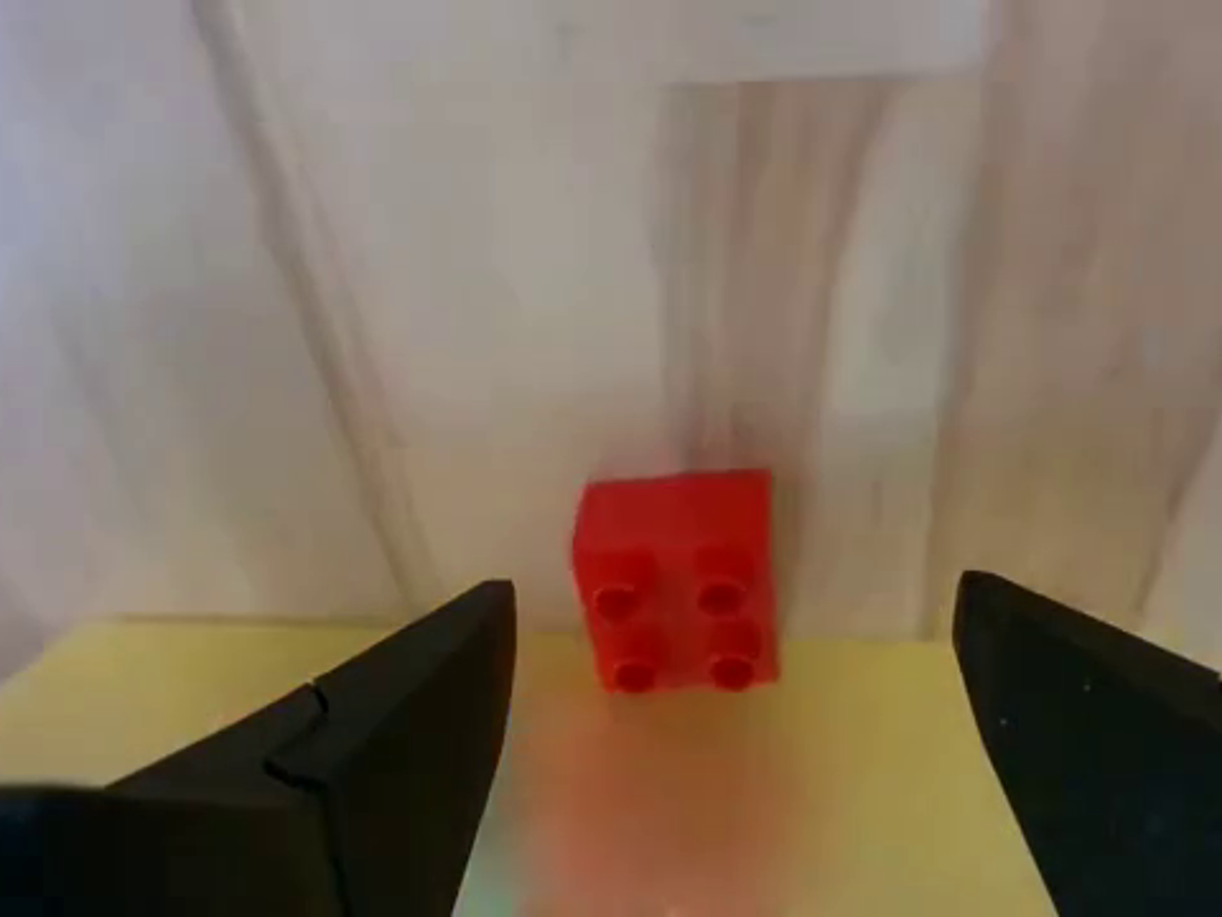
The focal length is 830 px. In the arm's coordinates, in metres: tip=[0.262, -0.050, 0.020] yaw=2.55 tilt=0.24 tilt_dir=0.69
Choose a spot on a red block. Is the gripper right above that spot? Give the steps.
Red block: pixel (673, 533)
Where the gripper would land: (737, 538)
Gap right in the picture ≈ -0.010 m
Gap up in the picture ≈ -0.002 m
Picture right, in the arm's axes = (cos(yaw), sin(yaw)) = (cos(2.55), sin(2.55)) = (-0.830, 0.558)
Picture up, in the arm's axes = (-sin(yaw), cos(yaw)) = (-0.558, -0.830)
Move = gap right * picture right + gap up * picture up = -0.010 * (-0.830, 0.558) + (-0.002) * (-0.558, -0.830) = (0.009, -0.004) m
Goal = tip + move = (0.262, -0.050) + (0.009, -0.004) = (0.271, -0.054) m
Length of the move = sqrt(0.009^2 + (-0.004)^2) = 0.010 m
Lined up (within 0.02 m)? 0.010 < 0.02, so yes
